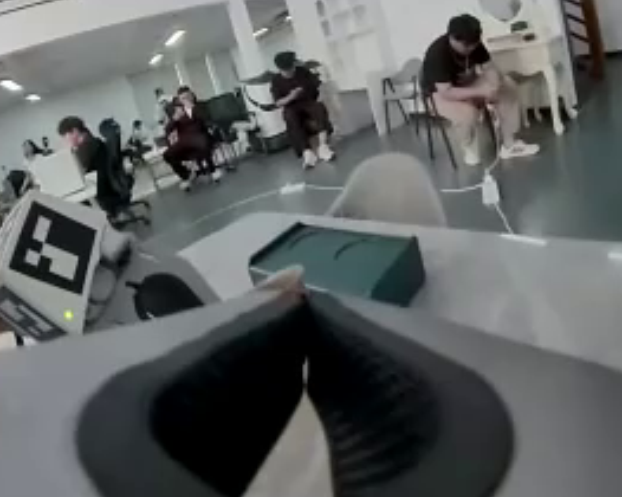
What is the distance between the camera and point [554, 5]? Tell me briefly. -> Depth: 2.26 metres.
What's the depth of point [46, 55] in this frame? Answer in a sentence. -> Point [46, 55] sits about 3.86 metres away.
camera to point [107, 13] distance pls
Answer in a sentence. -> The camera is 3.64 metres from point [107, 13].
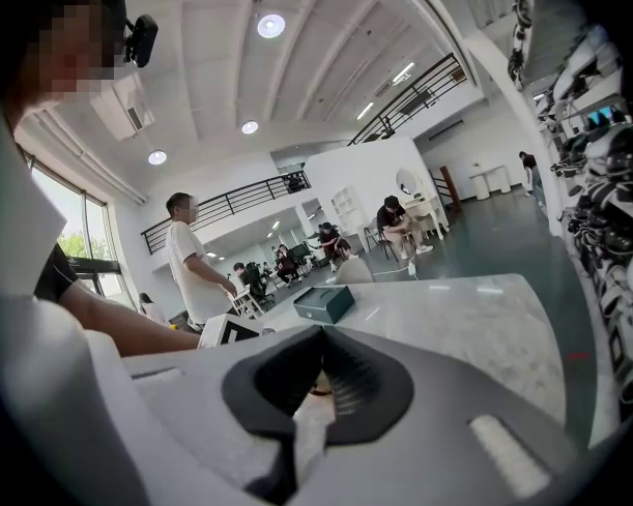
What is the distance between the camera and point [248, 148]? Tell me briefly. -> Depth: 5.16 metres.
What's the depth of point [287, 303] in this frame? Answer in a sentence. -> Point [287, 303] sits about 1.00 metres away.
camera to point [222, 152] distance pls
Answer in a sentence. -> The camera is 4.76 metres from point [222, 152].
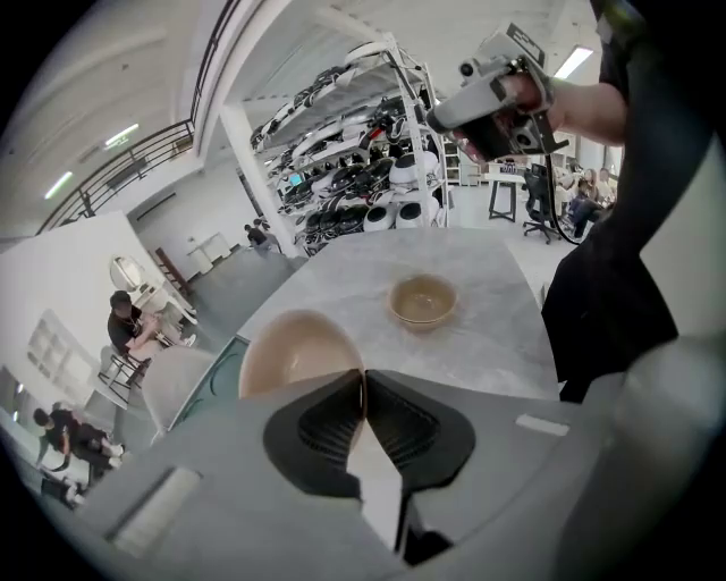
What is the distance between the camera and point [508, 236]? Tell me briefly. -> Depth: 2.10 metres.
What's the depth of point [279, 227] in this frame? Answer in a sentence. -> Point [279, 227] sits about 2.38 metres away.
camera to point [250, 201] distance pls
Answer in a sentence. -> The camera is 4.71 metres from point [250, 201].
